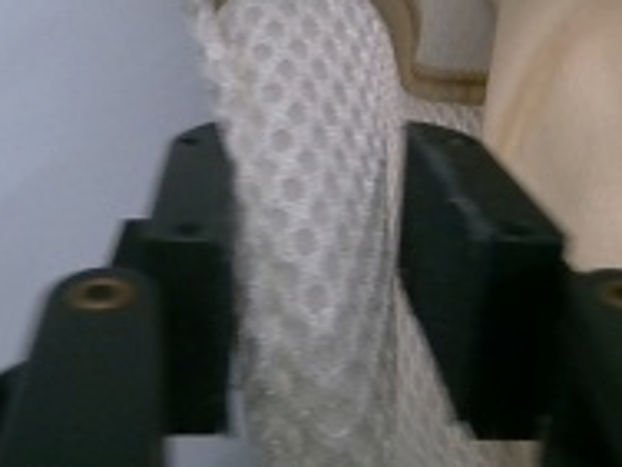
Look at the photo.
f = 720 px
**Question:** Point (x=114, y=180) to point (x=517, y=428), how far?
A) 4.0 cm B) 6.1 cm C) 14.4 cm D) 9.4 cm
**Answer:** D) 9.4 cm

**Question:** What's the distance from my viewpoint to point (x=239, y=94)?
A) 13.1 cm B) 8.3 cm C) 20.5 cm
**Answer:** B) 8.3 cm

**Question:** Determine the distance from point (x=368, y=312) to point (x=362, y=286).
**Answer:** 0.3 cm.

**Question:** Tell me the distance between the camera and point (x=114, y=180).
A) 14.3 cm B) 29.4 cm
**Answer:** A) 14.3 cm

**Question:** How far into the scene is point (x=517, y=428), counting from the camera?
A) 3.6 cm B) 8.0 cm
**Answer:** B) 8.0 cm

